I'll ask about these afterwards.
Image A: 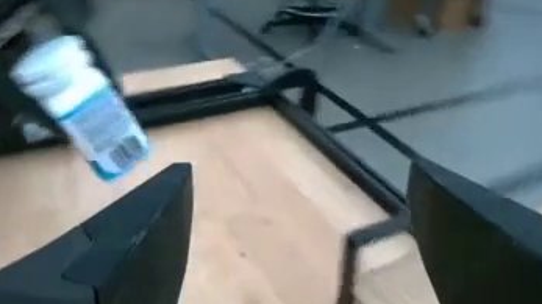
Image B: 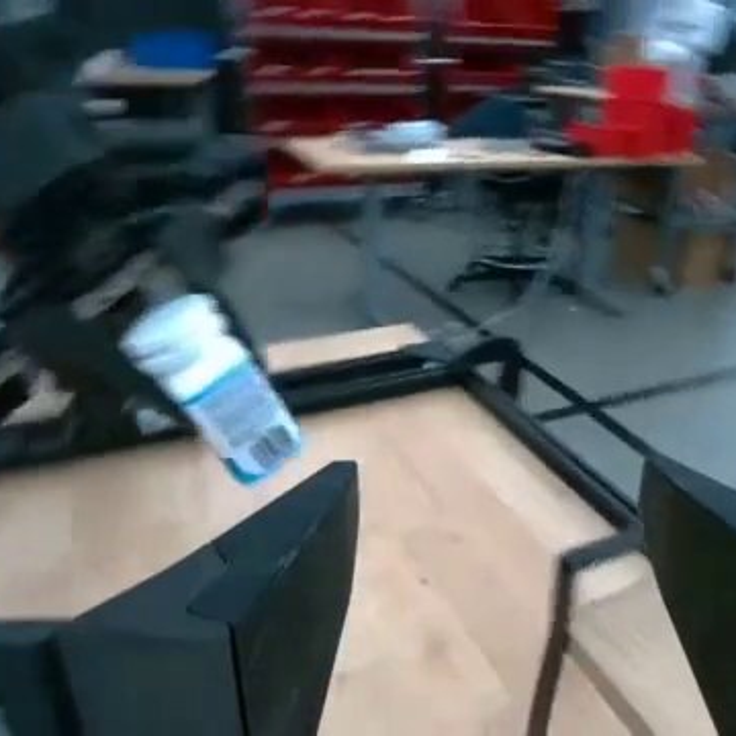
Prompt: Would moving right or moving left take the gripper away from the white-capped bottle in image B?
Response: right

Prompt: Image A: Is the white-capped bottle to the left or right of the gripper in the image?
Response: left

